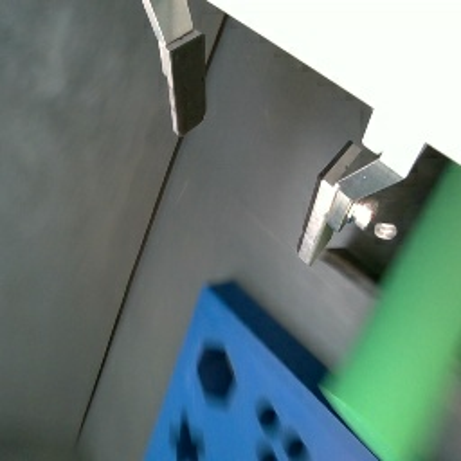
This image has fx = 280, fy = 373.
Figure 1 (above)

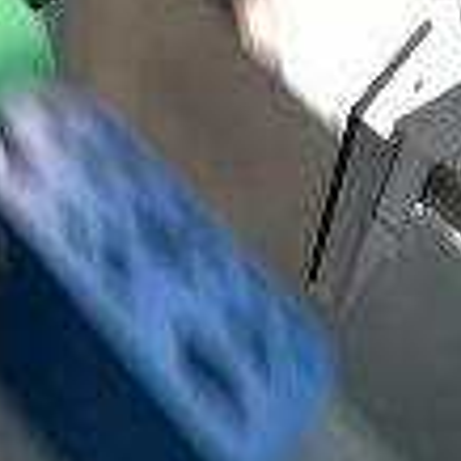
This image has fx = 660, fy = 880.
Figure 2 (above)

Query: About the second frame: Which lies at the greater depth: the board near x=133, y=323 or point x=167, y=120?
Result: Point x=167, y=120
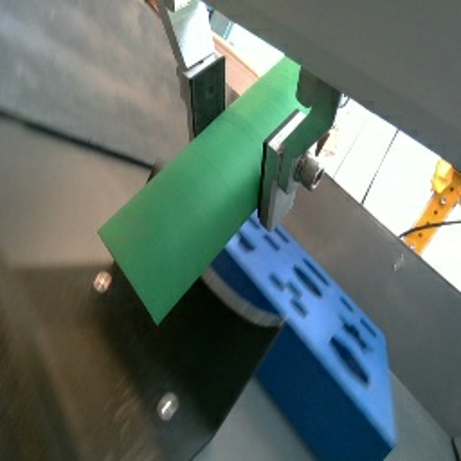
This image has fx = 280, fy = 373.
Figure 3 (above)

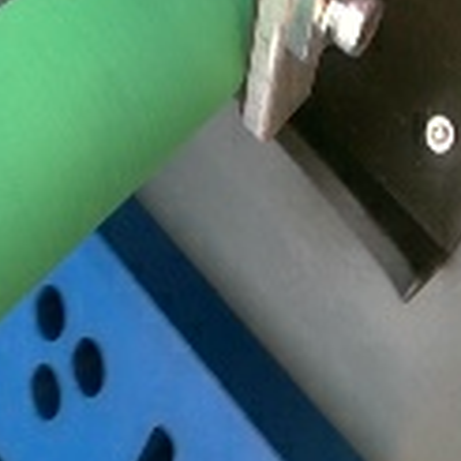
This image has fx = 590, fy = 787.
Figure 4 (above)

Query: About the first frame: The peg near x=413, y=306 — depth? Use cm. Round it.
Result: About 15 centimeters
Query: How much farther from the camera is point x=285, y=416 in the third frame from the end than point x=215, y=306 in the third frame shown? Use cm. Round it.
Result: 16 centimeters
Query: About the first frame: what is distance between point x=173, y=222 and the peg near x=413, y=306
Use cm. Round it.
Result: About 27 centimeters
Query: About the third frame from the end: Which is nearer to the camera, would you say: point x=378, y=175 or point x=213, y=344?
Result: Point x=378, y=175
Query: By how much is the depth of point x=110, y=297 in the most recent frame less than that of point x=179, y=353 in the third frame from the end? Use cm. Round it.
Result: 5 centimeters
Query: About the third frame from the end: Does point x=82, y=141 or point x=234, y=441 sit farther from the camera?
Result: Point x=82, y=141
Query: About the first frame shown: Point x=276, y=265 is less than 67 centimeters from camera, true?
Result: Yes
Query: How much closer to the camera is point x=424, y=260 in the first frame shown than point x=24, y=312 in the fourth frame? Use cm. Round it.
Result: 11 centimeters
